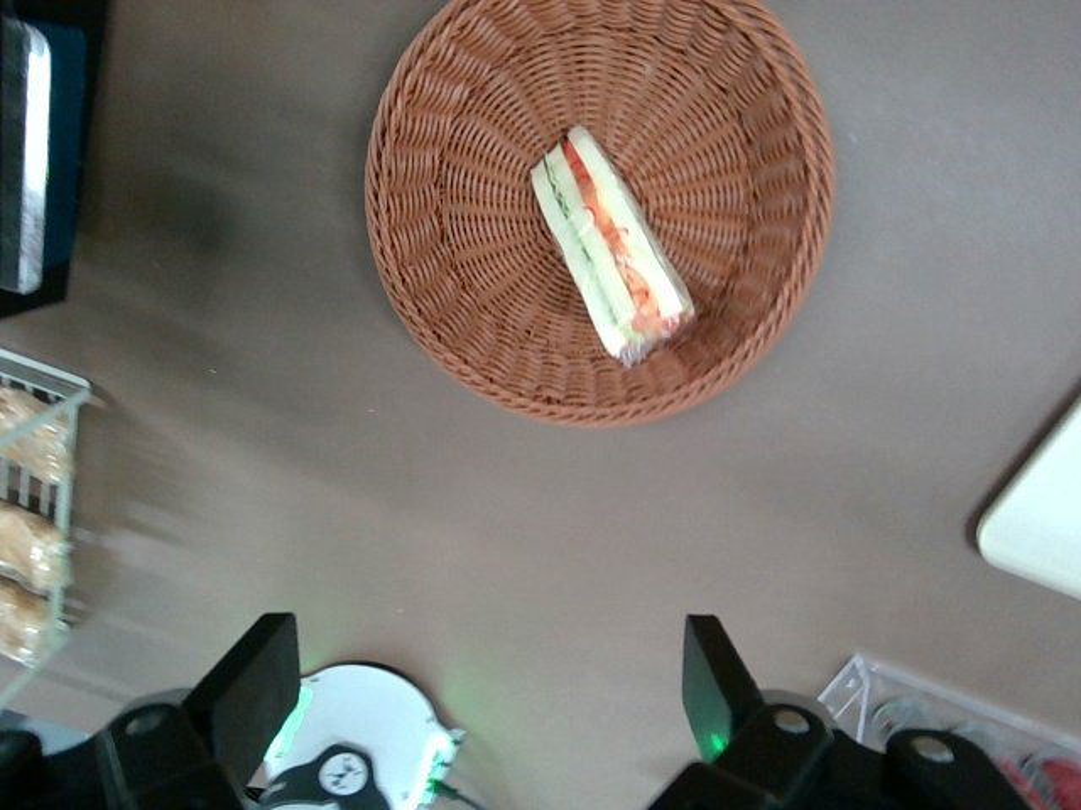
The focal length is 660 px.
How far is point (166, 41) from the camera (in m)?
0.44
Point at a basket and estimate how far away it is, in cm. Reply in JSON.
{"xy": [693, 91], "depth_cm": 41.6}
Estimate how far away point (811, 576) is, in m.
0.58
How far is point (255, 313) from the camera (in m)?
0.52
